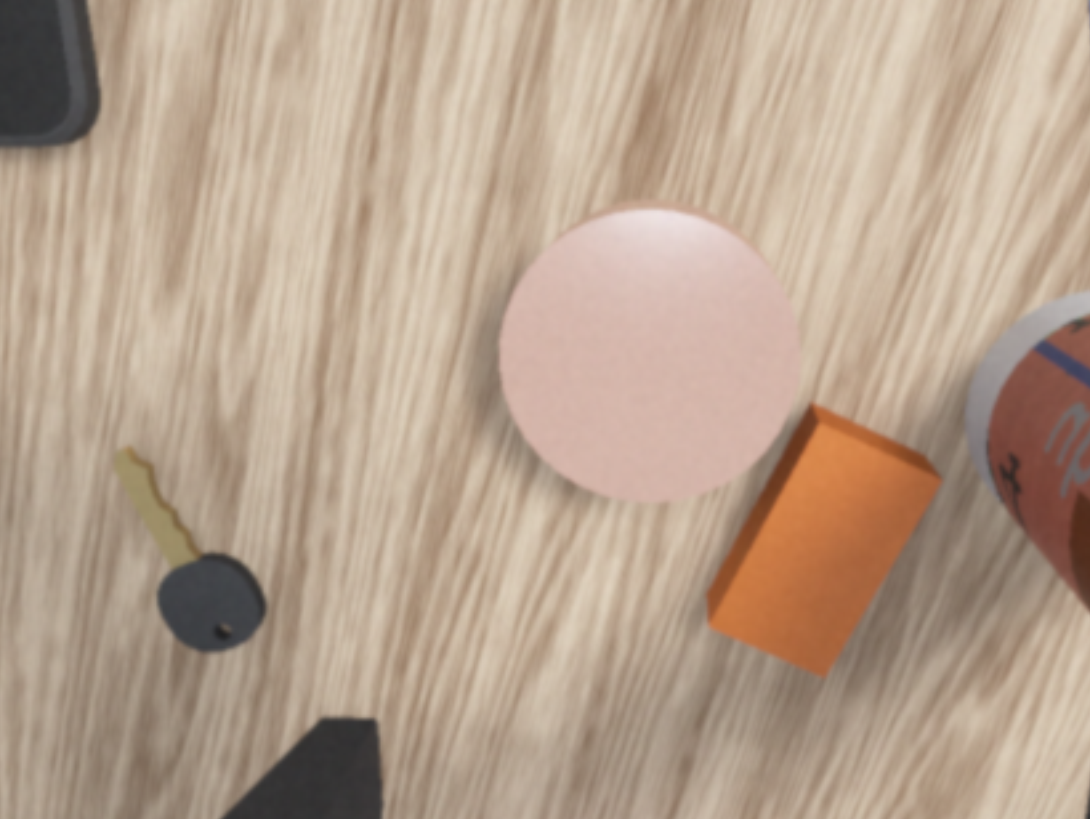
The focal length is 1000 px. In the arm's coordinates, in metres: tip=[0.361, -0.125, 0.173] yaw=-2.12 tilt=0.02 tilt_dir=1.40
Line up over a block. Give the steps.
Block: at (820, 541)
Spot straight below the gripper: (708, 463)
Error right in the image ≈ 0.022 m
Error up in the image ≈ -0.010 m
Image right, in the arm's axes = (cos(yaw), sin(yaw)) = (cos(-2.12), sin(-2.12)) = (-0.522, -0.853)
Image up, in the arm's axes = (-sin(yaw), cos(yaw)) = (0.853, -0.522)
Move = error right × image right + error up × image up = 0.022 × (-0.522, -0.853) + (-0.010) × (0.853, -0.522) = (-0.020, -0.014) m
Goal = tip + move = (0.361, -0.125) + (-0.020, -0.014) = (0.341, -0.139) m
Distance to move = √((-0.020)² + (-0.014)²) = 0.024 m
Lined up to begin with (within 0.02 m)? 0.024 ≥ 0.02, so no
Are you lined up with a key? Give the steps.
Key: at (192, 575)
Spot straight below the gripper: (708, 463)
Error right in the image ≈ -0.109 m
Error up in the image ≈ -0.027 m
Image right, in the arm's axes = (cos(yaw), sin(yaw)) = (cos(-2.12), sin(-2.12)) = (-0.522, -0.853)
Image up, in the arm's axes = (-sin(yaw), cos(yaw)) = (0.853, -0.522)
Move = error right × image right + error up × image up = -0.109 × (-0.522, -0.853) + (-0.027) × (0.853, -0.522) = (0.034, 0.107) m
Goal = tip + move = (0.361, -0.125) + (0.034, 0.107) = (0.395, -0.018) m
Distance to move = √(0.034² + 0.107²) = 0.112 m
Lined up (within 0.02 m)? 0.112 ≥ 0.02, so no
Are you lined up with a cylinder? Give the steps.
Cylinder: at (650, 352)
Spot straight below the gripper: (708, 463)
Error right in the image ≈ -0.012 m
Error up in the image ≈ 0.028 m
Image right, in the arm's axes = (cos(yaw), sin(yaw)) = (cos(-2.12), sin(-2.12)) = (-0.522, -0.853)
Image up, in the arm's axes = (-sin(yaw), cos(yaw)) = (0.853, -0.522)
Move = error right × image right + error up × image up = -0.012 × (-0.522, -0.853) + 0.028 × (0.853, -0.522) = (0.030, -0.004) m
Goal = tip + move = (0.361, -0.125) + (0.030, -0.004) = (0.391, -0.129) m
Distance to move = √(0.030² + (-0.004)²) = 0.030 m
Lined up (within 0.02 m)? 0.030 ≥ 0.02, so no
